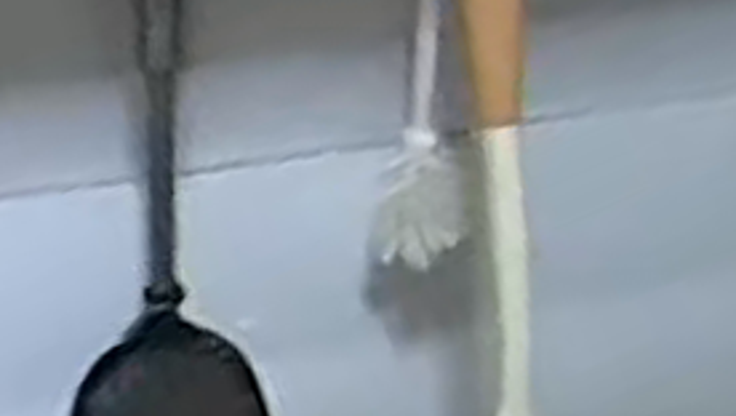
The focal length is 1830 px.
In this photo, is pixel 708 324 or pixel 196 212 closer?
pixel 196 212

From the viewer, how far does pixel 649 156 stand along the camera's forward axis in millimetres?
1136

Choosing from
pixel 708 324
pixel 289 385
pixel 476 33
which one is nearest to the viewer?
pixel 476 33

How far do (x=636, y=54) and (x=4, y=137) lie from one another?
1.604 ft

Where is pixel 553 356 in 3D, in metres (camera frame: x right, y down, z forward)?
(0.125, 0.100, 1.246)

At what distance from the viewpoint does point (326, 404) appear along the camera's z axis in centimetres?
86.3

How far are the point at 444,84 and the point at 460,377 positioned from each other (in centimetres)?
18.2

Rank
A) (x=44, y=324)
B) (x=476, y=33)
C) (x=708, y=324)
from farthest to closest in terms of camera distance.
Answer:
(x=708, y=324) → (x=44, y=324) → (x=476, y=33)

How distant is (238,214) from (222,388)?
0.333ft

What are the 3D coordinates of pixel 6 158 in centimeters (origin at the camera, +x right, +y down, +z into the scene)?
(-14.6, -2.0, 73.3)

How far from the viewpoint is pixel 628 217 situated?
1169 mm

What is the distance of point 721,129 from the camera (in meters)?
1.083

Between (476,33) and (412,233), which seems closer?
(476,33)

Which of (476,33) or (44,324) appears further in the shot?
(44,324)

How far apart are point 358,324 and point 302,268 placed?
3.7cm

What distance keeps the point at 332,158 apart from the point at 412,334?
12.7 centimetres

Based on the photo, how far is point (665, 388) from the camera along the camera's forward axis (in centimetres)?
119.4

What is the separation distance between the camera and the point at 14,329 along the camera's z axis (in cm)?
77.0

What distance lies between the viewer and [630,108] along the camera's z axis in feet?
3.707

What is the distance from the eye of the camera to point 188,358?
0.761 m

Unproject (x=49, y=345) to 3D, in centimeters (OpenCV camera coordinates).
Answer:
(-13.7, 5.9, 78.4)

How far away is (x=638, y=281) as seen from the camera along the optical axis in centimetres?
118.3

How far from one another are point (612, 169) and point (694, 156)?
0.221ft
